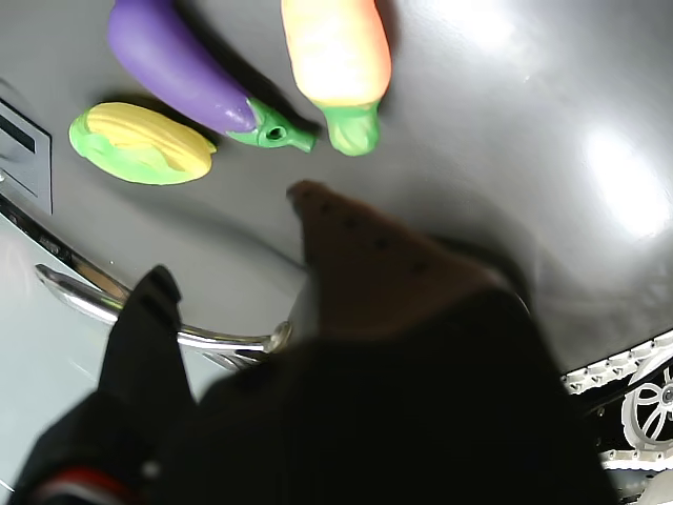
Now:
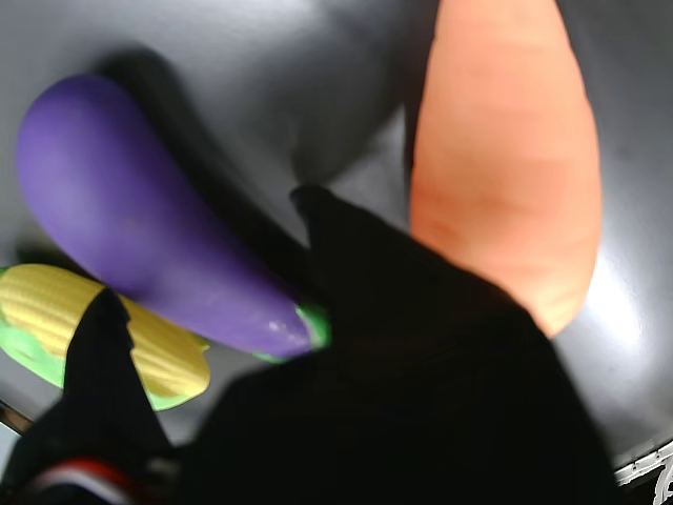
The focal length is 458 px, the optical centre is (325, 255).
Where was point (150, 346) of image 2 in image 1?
[174, 139]
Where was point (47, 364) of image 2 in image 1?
[112, 154]
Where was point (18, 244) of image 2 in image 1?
[105, 93]
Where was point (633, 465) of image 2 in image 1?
[606, 361]
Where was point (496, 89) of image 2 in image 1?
out of view
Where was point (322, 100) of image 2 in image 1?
out of view
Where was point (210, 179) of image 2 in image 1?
[208, 37]
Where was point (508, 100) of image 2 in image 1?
out of view
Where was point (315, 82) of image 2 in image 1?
out of view
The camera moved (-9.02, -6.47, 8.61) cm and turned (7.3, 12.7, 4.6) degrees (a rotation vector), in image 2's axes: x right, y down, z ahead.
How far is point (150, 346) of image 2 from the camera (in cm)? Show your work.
Same point in image 1: (174, 139)
Lens distortion: too large to triangulate
Depth by eye ~ 16.1 cm
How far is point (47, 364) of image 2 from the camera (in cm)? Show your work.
Same point in image 1: (112, 154)
Lens distortion: too large to triangulate
Depth by eye ~ 15.1 cm
